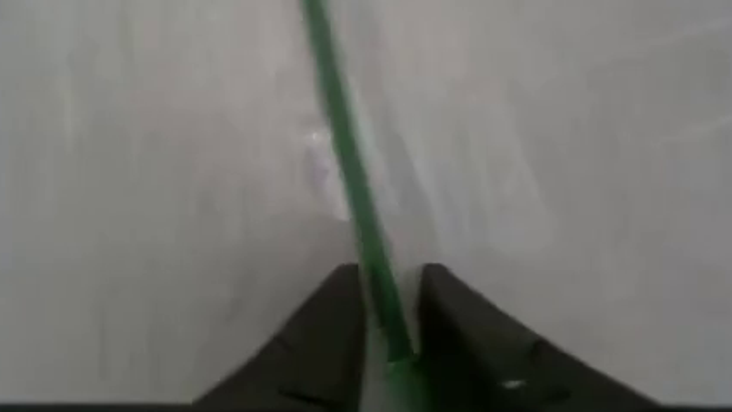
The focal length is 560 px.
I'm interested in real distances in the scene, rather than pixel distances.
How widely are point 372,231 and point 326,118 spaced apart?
2.1cm

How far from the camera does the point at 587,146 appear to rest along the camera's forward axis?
0.350 ft

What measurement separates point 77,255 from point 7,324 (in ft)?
0.051

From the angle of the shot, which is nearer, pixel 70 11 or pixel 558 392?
pixel 558 392

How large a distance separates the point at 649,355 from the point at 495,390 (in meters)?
0.045

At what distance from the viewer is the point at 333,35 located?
0.312 ft

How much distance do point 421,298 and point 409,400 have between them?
2.0 cm

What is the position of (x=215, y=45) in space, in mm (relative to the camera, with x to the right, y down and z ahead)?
(-26, -28, 95)

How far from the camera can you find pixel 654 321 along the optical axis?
9.8 centimetres

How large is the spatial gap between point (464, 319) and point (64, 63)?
0.259ft

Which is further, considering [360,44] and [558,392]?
[360,44]

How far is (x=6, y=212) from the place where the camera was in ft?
0.292

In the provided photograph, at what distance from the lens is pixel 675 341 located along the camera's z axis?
97 mm

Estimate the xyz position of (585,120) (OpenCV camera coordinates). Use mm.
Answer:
(41, -16, 107)

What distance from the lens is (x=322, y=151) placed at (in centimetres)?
9.5

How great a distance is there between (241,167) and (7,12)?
50 mm

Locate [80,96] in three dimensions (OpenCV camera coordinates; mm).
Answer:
(-50, -19, 94)

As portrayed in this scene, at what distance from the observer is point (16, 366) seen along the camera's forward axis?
0.087 meters

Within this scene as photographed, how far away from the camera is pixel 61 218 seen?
90 mm

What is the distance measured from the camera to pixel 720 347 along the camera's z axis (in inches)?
3.86

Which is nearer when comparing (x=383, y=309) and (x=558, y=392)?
(x=558, y=392)
